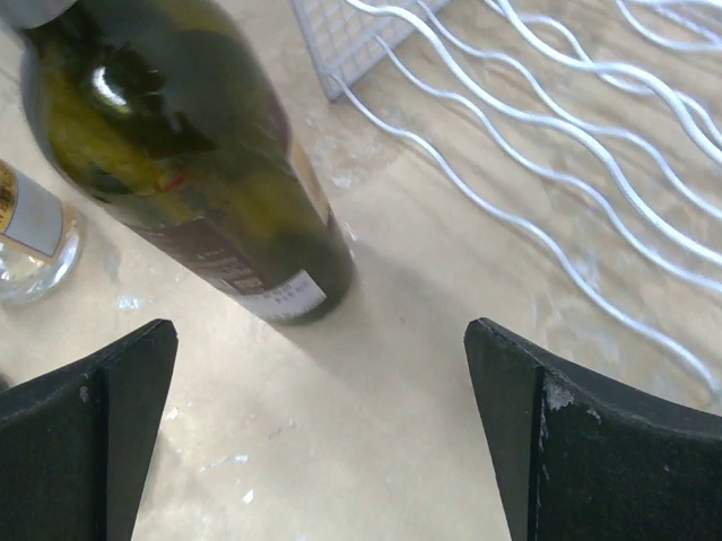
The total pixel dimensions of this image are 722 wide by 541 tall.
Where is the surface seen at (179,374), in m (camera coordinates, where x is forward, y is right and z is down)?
(0.309, -0.118, 0.068)

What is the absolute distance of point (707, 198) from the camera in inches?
11.54

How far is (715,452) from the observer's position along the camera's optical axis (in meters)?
0.057

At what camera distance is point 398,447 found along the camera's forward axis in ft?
0.902

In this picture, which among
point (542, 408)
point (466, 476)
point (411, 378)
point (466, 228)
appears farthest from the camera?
point (466, 228)

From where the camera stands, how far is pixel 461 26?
1.187 feet

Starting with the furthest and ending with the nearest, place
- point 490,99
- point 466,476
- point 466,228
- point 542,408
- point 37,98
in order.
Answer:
point 490,99 > point 466,228 > point 466,476 > point 37,98 > point 542,408

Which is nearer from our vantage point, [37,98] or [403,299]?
[37,98]

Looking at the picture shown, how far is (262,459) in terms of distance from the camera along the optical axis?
11.17 inches

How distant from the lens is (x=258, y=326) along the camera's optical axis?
0.311 metres

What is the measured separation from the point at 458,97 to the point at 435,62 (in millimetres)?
45

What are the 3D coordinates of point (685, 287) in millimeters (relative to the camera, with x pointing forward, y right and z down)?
(279, 177, 9)

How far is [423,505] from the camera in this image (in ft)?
0.864

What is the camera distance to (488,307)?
0.294 metres

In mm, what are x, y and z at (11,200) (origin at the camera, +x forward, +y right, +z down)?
(293, -221, -44)

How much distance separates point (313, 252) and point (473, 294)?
0.112 m

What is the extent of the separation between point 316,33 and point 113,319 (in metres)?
0.235

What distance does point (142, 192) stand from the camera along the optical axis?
0.145 metres

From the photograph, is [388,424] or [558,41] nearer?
[388,424]

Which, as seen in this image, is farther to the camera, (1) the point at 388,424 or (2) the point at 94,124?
(1) the point at 388,424

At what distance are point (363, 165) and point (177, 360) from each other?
7.10 inches

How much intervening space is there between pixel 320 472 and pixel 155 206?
7.48 inches

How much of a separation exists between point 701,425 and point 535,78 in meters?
0.311
